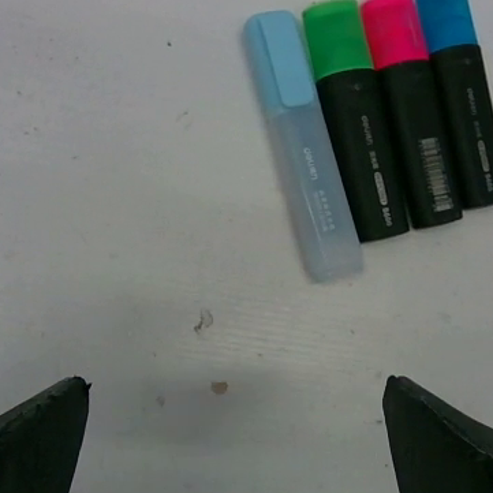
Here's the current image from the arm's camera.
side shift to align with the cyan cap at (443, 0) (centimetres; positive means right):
8.7
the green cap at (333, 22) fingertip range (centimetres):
16.6
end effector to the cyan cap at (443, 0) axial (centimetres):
18.0
